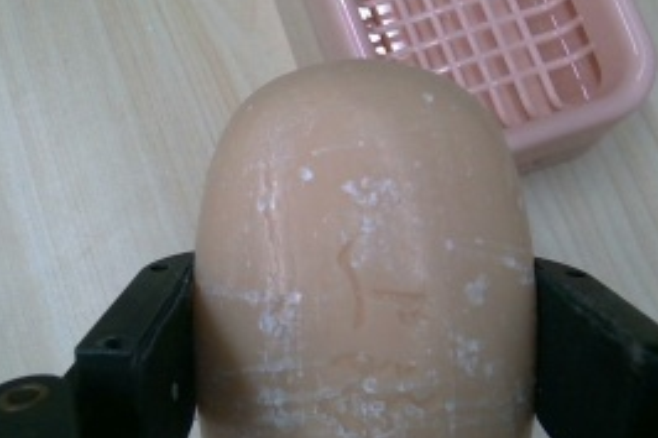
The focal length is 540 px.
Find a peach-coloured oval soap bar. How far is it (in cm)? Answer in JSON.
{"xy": [367, 300], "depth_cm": 7.3}
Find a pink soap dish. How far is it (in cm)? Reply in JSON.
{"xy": [520, 21], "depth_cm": 17.4}
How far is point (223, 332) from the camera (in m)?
0.08
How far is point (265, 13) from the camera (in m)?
0.19
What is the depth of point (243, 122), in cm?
8.2
